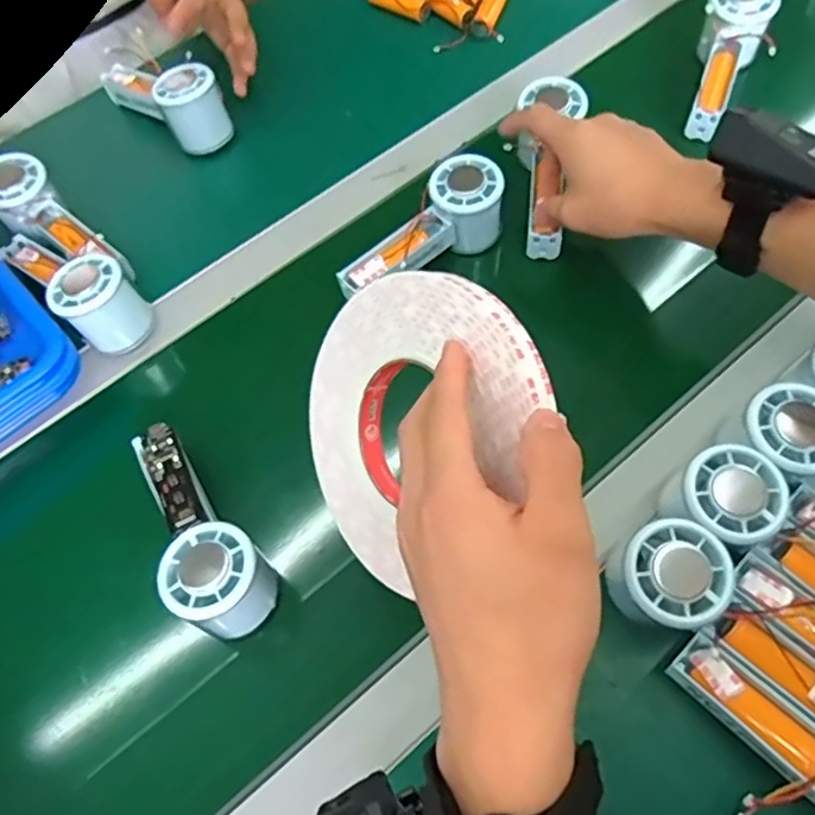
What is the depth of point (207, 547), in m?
0.409
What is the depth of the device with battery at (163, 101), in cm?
63.7
